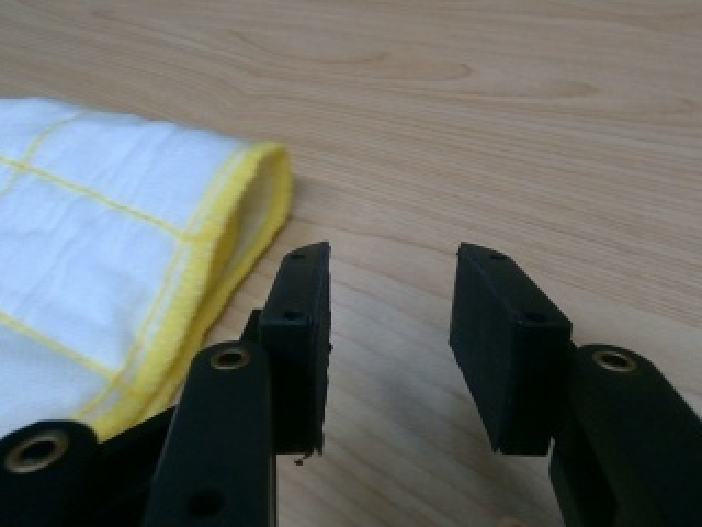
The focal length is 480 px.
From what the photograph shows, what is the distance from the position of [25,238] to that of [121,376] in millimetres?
62

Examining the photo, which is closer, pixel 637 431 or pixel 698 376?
pixel 637 431

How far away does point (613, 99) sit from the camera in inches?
7.13

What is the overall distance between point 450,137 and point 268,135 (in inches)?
2.96

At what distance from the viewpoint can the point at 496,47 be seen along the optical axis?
0.213 metres

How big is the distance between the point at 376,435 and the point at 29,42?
330 millimetres

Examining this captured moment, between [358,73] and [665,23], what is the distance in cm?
13.3

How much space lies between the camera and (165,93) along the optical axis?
0.234 m

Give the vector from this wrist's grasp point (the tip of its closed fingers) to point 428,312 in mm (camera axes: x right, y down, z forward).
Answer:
(15, 8, 27)

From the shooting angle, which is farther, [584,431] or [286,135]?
[286,135]

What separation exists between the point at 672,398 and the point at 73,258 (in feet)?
0.495

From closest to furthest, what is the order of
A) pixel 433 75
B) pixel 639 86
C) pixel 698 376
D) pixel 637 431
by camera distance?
pixel 637 431 < pixel 698 376 < pixel 639 86 < pixel 433 75

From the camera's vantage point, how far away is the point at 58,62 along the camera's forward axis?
10.80 inches

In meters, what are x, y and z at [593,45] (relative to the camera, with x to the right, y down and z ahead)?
(0.104, -0.093, 0.203)

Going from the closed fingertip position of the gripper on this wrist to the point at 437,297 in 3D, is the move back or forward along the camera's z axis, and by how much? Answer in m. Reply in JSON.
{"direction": "forward", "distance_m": 0.029}

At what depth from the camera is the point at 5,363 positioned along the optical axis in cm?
13.4

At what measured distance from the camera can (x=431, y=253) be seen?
152 mm

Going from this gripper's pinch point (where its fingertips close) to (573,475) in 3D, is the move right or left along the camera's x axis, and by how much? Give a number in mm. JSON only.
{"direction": "right", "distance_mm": 23}

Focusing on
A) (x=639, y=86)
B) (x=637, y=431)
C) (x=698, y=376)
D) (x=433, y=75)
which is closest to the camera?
(x=637, y=431)

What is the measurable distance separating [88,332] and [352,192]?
3.77 inches

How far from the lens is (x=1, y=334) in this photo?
0.450 feet

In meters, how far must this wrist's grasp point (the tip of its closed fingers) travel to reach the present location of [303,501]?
0.054

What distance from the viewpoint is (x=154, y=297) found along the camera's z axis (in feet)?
0.440

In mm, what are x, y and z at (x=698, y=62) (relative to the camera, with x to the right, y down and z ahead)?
(136, -79, 186)

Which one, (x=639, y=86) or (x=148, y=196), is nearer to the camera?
(x=148, y=196)

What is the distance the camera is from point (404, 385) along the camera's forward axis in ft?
0.418

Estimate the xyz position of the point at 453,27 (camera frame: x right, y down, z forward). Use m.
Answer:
(0.049, -0.113, 0.229)
